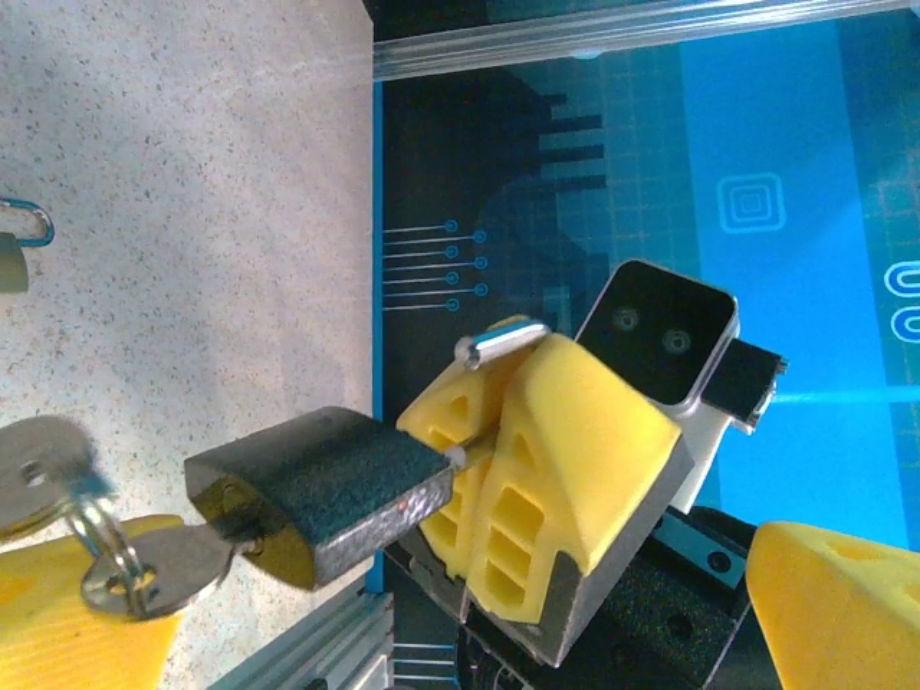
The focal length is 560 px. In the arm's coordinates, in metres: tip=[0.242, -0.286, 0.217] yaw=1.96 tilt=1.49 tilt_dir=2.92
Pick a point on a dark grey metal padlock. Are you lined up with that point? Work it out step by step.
Dark grey metal padlock: at (316, 488)
Where the gripper would land if lowered vertically: (467, 549)
Gap right in the picture ≈ -0.029 m
Gap up in the picture ≈ 0.004 m
Picture right, in the arm's axes = (cos(yaw), sin(yaw)) = (cos(1.96), sin(1.96)) = (-0.379, 0.925)
Picture up, in the arm's axes = (-sin(yaw), cos(yaw)) = (-0.925, -0.379)
Move = gap right * picture right + gap up * picture up = -0.029 * (-0.379, 0.925) + 0.004 * (-0.925, -0.379) = (0.007, -0.028) m
Target = tip + move = (0.242, -0.286) + (0.007, -0.028) = (0.249, -0.314) m
Length of the move = sqrt(0.007^2 + (-0.028)^2) = 0.029 m
Lined up (within 0.02 m)? 0.029 >= 0.02, so no
